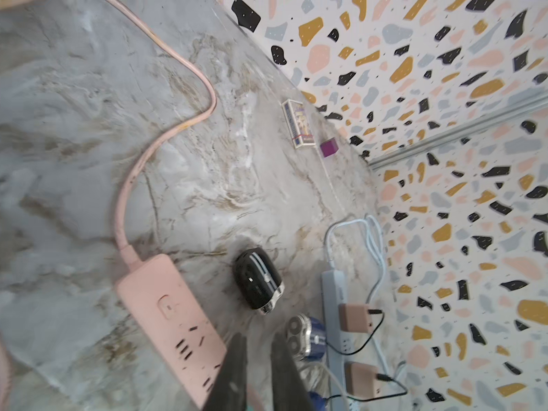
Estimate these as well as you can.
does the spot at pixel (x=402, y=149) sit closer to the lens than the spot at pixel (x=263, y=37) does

No.

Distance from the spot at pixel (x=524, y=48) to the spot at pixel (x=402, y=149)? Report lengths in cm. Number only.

34.1

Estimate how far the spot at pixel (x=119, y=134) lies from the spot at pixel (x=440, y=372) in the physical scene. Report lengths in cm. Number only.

92.0

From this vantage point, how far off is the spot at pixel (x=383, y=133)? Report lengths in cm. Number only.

76.2

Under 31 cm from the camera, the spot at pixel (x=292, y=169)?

No.

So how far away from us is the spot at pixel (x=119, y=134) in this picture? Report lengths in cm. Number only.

20.8

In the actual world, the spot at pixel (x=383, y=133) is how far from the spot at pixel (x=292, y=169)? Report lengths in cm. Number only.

47.5

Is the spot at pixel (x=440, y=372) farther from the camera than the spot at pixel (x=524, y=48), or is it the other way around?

spot at pixel (x=440, y=372)

